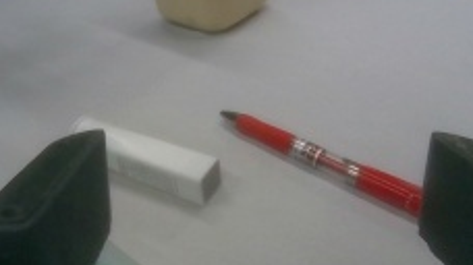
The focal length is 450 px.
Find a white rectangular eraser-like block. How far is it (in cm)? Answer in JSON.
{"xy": [173, 168], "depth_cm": 22.9}
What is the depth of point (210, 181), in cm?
23.1
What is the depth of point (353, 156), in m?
0.249
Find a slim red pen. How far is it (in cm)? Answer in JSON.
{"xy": [374, 183], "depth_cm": 22.0}
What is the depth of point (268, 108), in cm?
29.3
